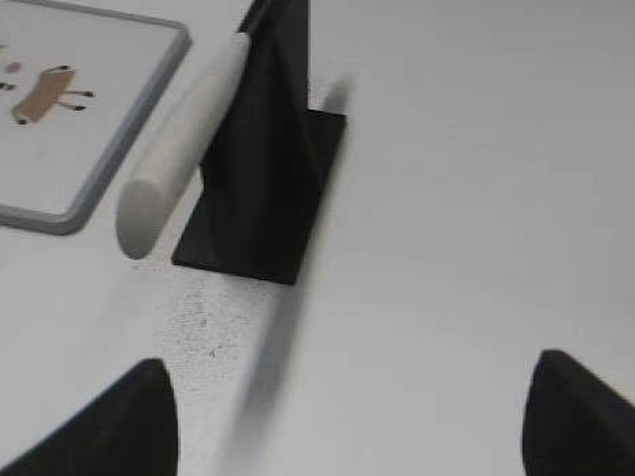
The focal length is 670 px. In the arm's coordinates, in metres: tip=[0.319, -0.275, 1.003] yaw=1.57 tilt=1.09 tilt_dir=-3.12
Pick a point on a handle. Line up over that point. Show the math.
Handle: pixel (184, 142)
Going straight down, the gripper lands: below the image
Error right in the image ≈ -0.069 m
Error up in the image ≈ 0.156 m
Image right, in the arm's axes = (cos(yaw), sin(yaw)) = (cos(1.57), sin(1.57)) = (0.001, 1.000)
Image up, in the arm's axes = (-sin(yaw), cos(yaw)) = (-1.000, 0.001)
Move = error right × image right + error up × image up = -0.069 × (0.001, 1.000) + 0.156 × (-1.000, 0.001) = (-0.156, -0.069) m
Target = tip + move = (0.319, -0.275) + (-0.156, -0.069) = (0.163, -0.344) m
Distance to move = √((-0.156)² + (-0.069)²) = 0.171 m
Lined up already (within 0.02 m)? 0.171 ≥ 0.02, so no
